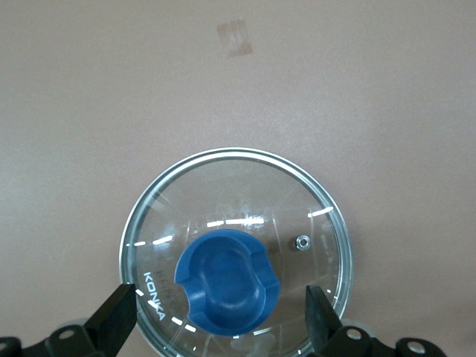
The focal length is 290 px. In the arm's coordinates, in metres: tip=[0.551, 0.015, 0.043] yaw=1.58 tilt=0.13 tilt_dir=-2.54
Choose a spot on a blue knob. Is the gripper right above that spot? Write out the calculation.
Blue knob: pixel (225, 274)
Going straight down, the gripper lands at: (222, 290)
Gap right in the image ≈ 0.002 m
Gap up in the image ≈ 0.009 m
Image right, in the arm's axes = (cos(yaw), sin(yaw)) = (cos(1.58), sin(1.58)) = (-0.009, 1.000)
Image up, in the arm's axes = (-sin(yaw), cos(yaw)) = (-1.000, -0.009)
Move = gap right × image right + gap up × image up = 0.002 × (-0.009, 1.000) + 0.009 × (-1.000, -0.009) = (-0.009, 0.002) m
Goal = tip + move = (0.551, 0.015) + (-0.009, 0.002) = (0.542, 0.017) m
Distance to move = √((-0.009)² + 0.002²) = 0.009 m
Lined up (within 0.02 m)? 0.009 < 0.02, so yes
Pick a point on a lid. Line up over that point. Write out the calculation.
Lid: pixel (227, 204)
Going straight down, the gripper lands at: (222, 290)
Gap right in the image ≈ -0.003 m
Gap up in the image ≈ 0.045 m
Image right, in the arm's axes = (cos(yaw), sin(yaw)) = (cos(1.58), sin(1.58)) = (-0.009, 1.000)
Image up, in the arm's axes = (-sin(yaw), cos(yaw)) = (-1.000, -0.009)
Move = gap right × image right + gap up × image up = -0.003 × (-0.009, 1.000) + 0.045 × (-1.000, -0.009) = (-0.045, -0.003) m
Goal = tip + move = (0.551, 0.015) + (-0.045, -0.003) = (0.506, 0.012) m
Distance to move = √((-0.045)² + (-0.003)²) = 0.045 m
Lined up before the move (within 0.02 m)? 0.045 ≥ 0.02, so no
